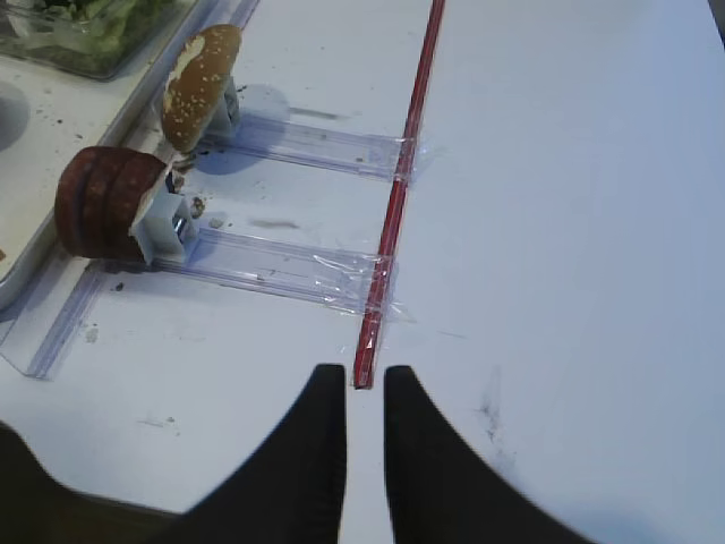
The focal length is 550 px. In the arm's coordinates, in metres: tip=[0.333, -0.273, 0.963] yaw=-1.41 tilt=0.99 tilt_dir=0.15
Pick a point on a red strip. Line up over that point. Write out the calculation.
Red strip: at (393, 218)
Where the gripper would land: (355, 536)
Error right in the image: about 0.024 m
Error up in the image: about 0.190 m
Image right, in the arm's axes = (cos(yaw), sin(yaw)) = (cos(-1.41), sin(-1.41)) = (0.160, -0.987)
Image up, in the arm's axes = (-sin(yaw), cos(yaw)) = (0.987, 0.160)
Move = error right * image right + error up * image up = 0.024 * (0.160, -0.987) + 0.190 * (0.987, 0.160) = (0.191, 0.007) m
Goal = tip + move = (0.333, -0.273) + (0.191, 0.007) = (0.524, -0.266) m
Length of the move = sqrt(0.191^2 + 0.007^2) = 0.191 m
Lined up already (within 0.02 m)? 0.191 >= 0.02, so no
